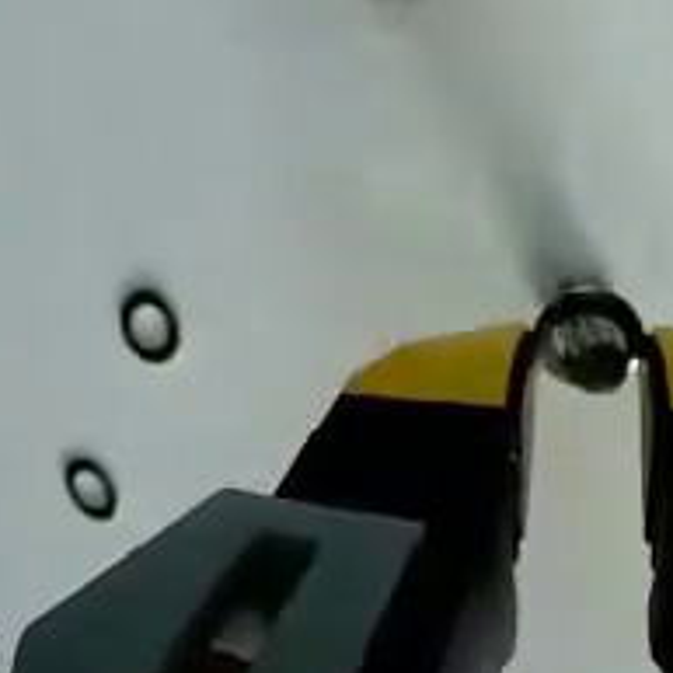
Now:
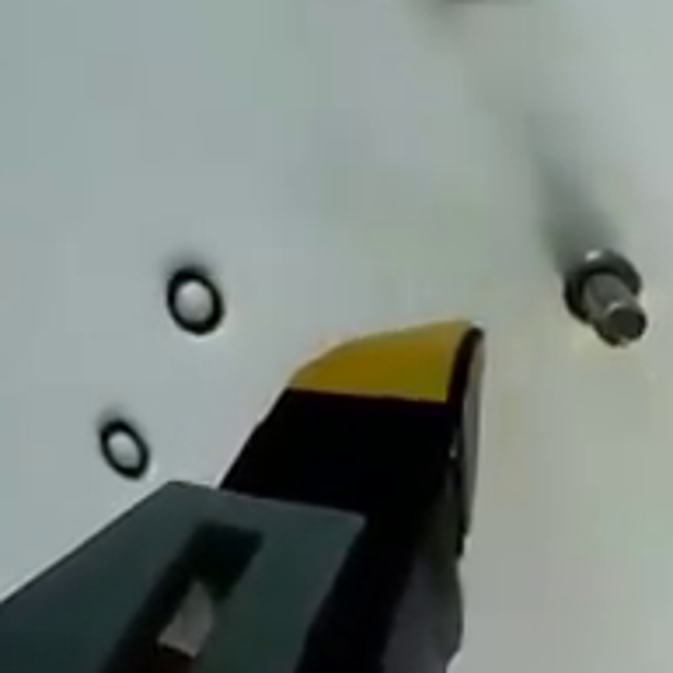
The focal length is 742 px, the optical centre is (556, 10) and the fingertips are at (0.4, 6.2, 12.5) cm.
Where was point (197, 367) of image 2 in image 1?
[156, 398]
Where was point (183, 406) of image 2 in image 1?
[143, 442]
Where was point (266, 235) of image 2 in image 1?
[225, 253]
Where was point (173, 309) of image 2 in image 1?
[129, 336]
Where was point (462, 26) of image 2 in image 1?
[417, 5]
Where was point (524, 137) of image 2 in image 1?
[489, 129]
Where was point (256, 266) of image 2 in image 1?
[214, 287]
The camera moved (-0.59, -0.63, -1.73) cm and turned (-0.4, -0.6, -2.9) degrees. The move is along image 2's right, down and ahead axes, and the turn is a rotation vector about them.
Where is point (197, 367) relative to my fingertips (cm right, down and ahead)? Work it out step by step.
Match in image 1: (156, 398)
Lens distortion: too large to triangulate
Depth by eye: about 17.0 cm
Right of the camera: about -9.9 cm
Down from the camera: about 9.9 cm
From the fingertips = (right, down, depth) - fingertips = (-9.9, 9.9, 17.0) - (0.4, 6.2, 12.5) = (-10.3, 3.7, 4.5) cm
Between the fingers? no
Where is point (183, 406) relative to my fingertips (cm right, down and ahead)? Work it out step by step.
Match in image 1: (143, 442)
Lens distortion: too large to triangulate
Depth by eye: about 16.7 cm
Right of the camera: about -10.5 cm
Down from the camera: about 11.1 cm
From the fingertips = (right, down, depth) - fingertips = (-10.5, 11.1, 16.7) - (0.4, 6.2, 12.5) = (-10.9, 4.9, 4.2) cm
Between the fingers? no
